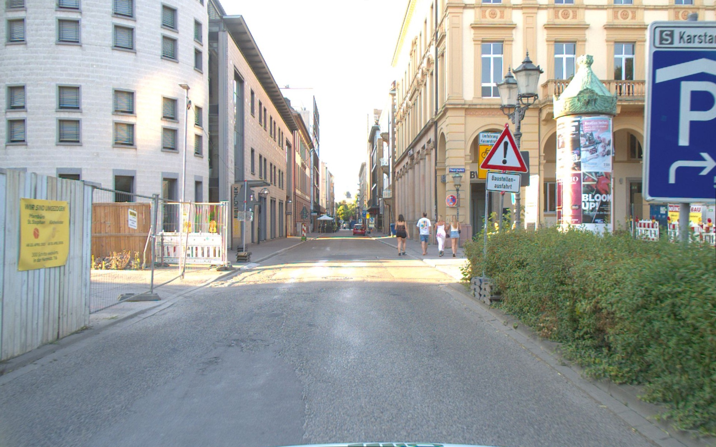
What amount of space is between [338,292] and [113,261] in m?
9.23

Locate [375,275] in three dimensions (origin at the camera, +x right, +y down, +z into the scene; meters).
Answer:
(0.31, 1.41, 16.13)

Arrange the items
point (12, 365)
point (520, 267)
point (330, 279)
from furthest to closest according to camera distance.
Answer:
1. point (330, 279)
2. point (520, 267)
3. point (12, 365)

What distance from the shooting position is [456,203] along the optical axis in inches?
1237

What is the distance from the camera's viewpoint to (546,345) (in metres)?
7.29

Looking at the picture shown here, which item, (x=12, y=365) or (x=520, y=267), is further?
(x=520, y=267)

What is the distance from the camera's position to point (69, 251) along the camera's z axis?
7887 mm

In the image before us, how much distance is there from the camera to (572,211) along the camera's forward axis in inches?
590

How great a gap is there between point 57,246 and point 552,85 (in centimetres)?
2751

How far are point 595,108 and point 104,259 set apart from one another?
1473 centimetres

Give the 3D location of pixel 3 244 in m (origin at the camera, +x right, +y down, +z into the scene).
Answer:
(-3.83, 0.25, 6.39)

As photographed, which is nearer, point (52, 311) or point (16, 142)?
point (52, 311)

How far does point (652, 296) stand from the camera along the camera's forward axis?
4.66 metres

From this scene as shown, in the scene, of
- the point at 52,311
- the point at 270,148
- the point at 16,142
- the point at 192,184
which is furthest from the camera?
the point at 270,148

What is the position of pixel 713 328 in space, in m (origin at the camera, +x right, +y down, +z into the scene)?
(2.28, 0.68, 3.92)

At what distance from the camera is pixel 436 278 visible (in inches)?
620

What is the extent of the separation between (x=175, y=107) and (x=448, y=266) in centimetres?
1388

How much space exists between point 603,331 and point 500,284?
394cm

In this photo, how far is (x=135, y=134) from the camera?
23849mm

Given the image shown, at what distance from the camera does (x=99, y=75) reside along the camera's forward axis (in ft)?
75.8

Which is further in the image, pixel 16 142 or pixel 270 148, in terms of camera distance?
pixel 270 148

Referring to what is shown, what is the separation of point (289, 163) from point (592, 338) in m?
61.6

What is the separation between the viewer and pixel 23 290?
6832 mm
